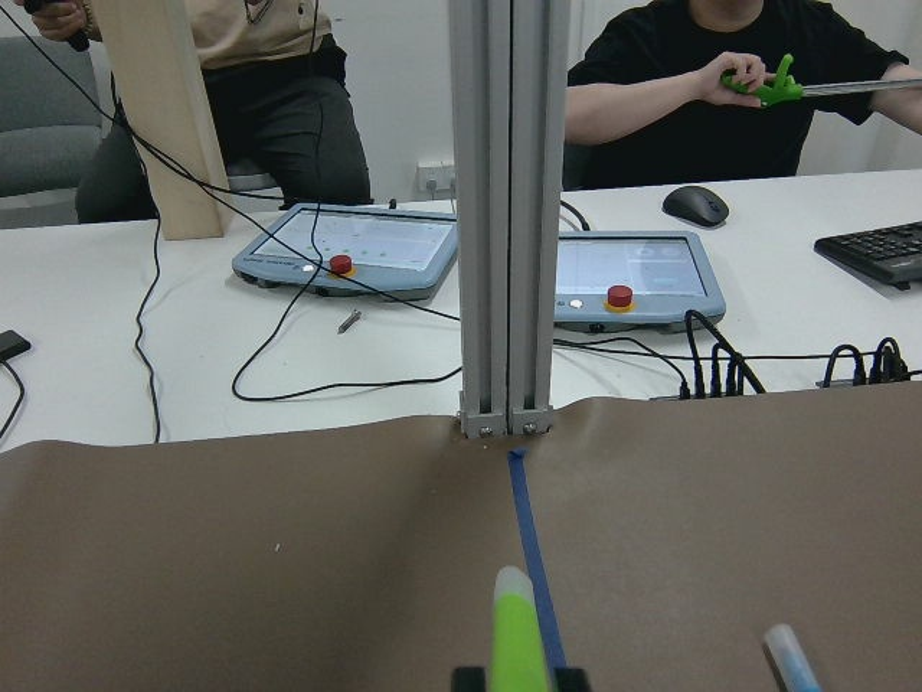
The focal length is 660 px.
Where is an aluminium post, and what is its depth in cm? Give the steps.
Location: (497, 215)
Endpoints: (458, 219), (558, 219)
Apparent size = 558 - 458 = 100 px
Real size: about 6.1 cm
Depth = focal length * real size / apparent size = 660 * 6.1 / 100 = 40.3 cm
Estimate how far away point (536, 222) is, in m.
0.411
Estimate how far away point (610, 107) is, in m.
1.192
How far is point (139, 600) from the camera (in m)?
0.397
